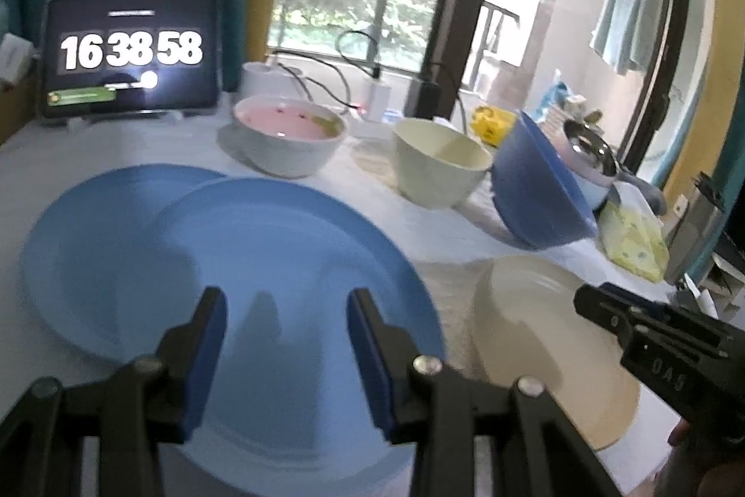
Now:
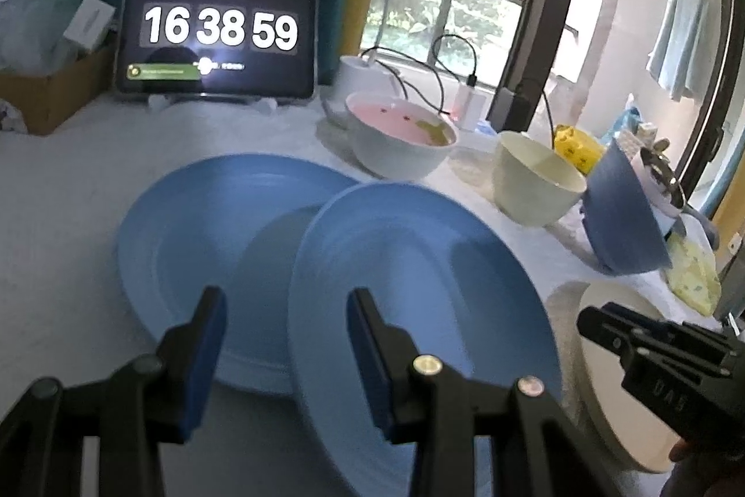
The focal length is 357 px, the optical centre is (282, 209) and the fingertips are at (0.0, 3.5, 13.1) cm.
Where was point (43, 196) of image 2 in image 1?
out of view
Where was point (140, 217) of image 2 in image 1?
[43, 230]
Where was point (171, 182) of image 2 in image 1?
[69, 197]
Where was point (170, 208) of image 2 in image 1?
[71, 218]
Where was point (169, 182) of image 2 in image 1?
[67, 197]
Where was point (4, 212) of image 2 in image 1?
out of view
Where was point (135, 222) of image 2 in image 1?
[39, 236]
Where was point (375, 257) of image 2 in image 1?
[236, 248]
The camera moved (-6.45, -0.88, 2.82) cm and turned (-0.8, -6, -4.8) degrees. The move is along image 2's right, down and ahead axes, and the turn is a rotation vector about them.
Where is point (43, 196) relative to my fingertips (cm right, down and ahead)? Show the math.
In image 1: out of view, so can't triangulate
Estimated depth ≈ 24.3 cm
Right of the camera ≈ -19.4 cm
Down from the camera ≈ -1.0 cm
Offset = (right, down, depth) − fingertips = (-19.4, -1.0, 24.3) − (0.0, 3.5, 13.1) = (-19.4, -4.5, 11.2) cm
Between the fingers? no
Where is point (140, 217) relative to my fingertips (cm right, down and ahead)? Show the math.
In image 1: (43, 230)
Lens distortion: too large to triangulate
Estimated depth ≈ 21.6 cm
Right of the camera ≈ -9.1 cm
Down from the camera ≈ 0.5 cm
Offset = (right, down, depth) − fingertips = (-9.1, 0.5, 21.6) − (0.0, 3.5, 13.1) = (-9.1, -3.0, 8.5) cm
Between the fingers? no
